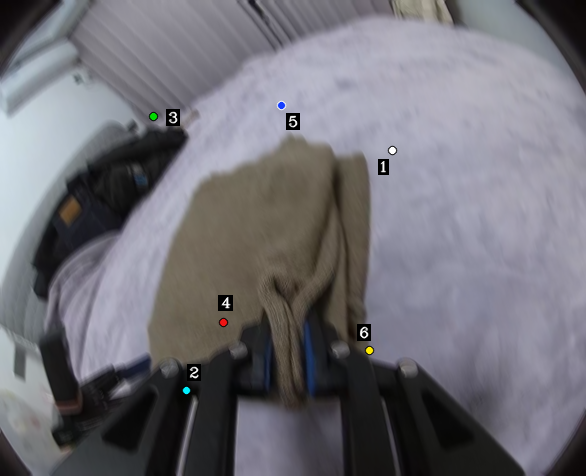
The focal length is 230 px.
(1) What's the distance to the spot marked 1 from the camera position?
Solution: 185 mm
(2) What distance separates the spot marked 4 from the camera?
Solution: 160 mm
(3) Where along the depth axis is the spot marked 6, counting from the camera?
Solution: 116 mm
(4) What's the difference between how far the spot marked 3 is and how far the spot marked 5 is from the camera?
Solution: 1232 mm
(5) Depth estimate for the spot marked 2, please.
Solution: 63 mm
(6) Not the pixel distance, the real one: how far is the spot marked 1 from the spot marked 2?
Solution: 234 mm
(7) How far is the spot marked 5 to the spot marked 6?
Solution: 444 mm
